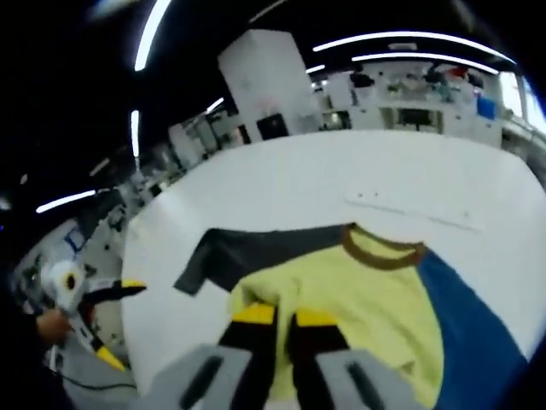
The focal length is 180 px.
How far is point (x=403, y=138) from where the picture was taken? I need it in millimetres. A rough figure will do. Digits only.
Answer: 533
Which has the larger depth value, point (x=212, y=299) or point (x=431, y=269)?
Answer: point (x=212, y=299)
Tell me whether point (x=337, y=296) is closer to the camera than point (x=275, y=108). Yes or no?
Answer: Yes
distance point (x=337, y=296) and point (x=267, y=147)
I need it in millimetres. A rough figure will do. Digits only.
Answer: 1035
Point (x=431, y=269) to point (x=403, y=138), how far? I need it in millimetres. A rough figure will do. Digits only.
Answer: 611
